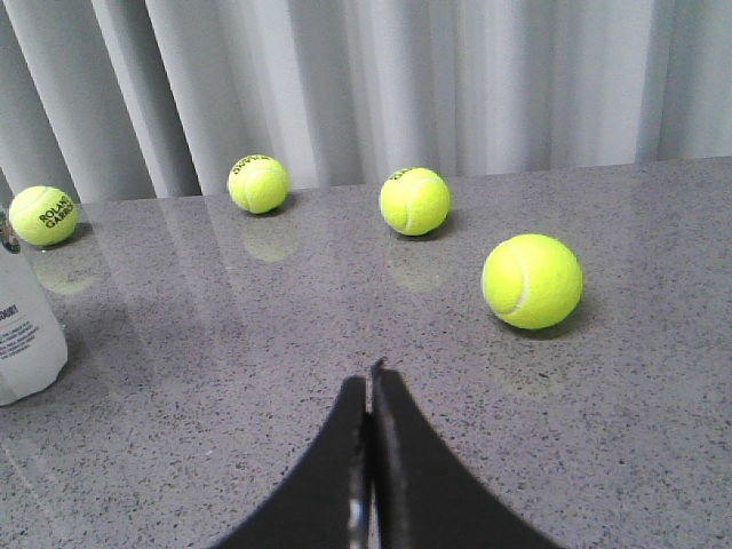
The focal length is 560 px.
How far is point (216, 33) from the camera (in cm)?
66.9
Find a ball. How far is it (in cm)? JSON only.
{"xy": [532, 273], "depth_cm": 36.8}
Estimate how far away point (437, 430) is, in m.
0.330
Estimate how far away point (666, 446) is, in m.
0.300
